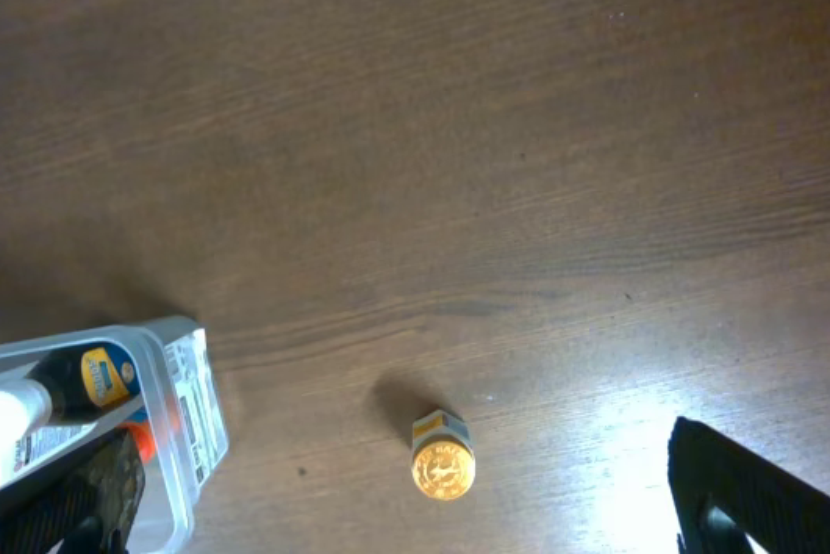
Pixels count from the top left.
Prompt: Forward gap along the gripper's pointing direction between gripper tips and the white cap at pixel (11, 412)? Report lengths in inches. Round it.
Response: 5 inches

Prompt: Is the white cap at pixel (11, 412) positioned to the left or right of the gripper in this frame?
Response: left

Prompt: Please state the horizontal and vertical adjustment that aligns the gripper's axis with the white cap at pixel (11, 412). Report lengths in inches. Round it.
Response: left 8 inches and down 4 inches

